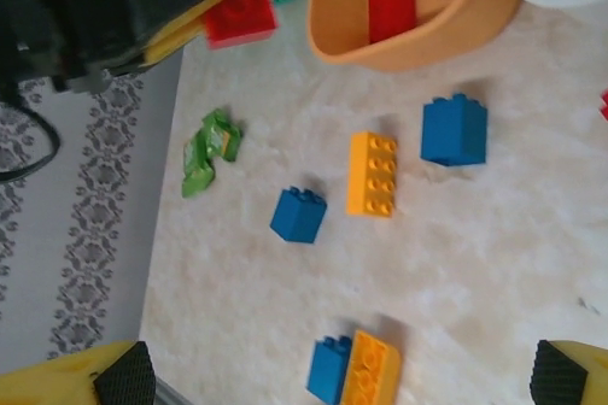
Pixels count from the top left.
The direction the blue brick at (x=455, y=123) must move sideways to be horizontally centred in the image is left.
The correct sideways move for the gripper to line up with the yellow brick at (x=372, y=151) is to the right.
